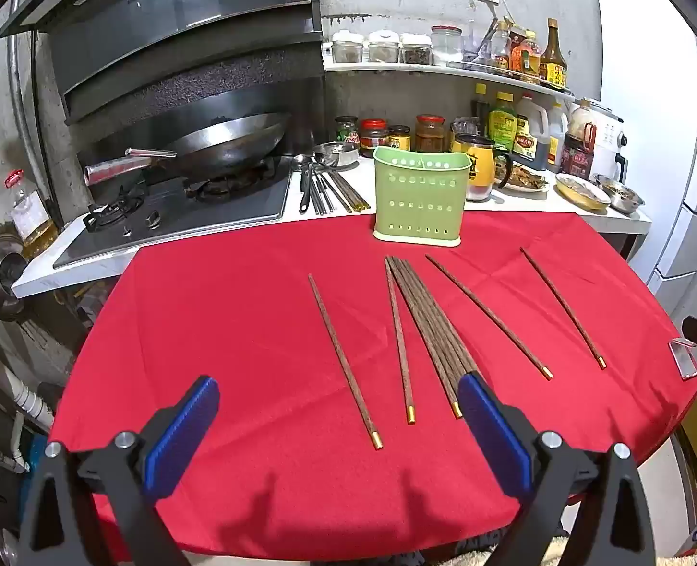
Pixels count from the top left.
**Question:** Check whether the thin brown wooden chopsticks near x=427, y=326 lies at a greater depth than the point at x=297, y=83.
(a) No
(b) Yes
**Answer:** a

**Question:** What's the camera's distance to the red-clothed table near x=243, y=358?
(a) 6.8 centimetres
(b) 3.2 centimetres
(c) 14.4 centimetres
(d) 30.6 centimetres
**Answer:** d

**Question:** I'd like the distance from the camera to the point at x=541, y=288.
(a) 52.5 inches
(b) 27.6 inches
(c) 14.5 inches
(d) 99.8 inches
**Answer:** c

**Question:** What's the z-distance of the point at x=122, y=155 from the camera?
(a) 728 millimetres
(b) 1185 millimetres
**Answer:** a

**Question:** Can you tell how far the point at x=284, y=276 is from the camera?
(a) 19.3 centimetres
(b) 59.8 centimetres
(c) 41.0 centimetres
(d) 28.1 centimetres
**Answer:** c

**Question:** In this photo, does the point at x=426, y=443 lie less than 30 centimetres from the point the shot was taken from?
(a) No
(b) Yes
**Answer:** b

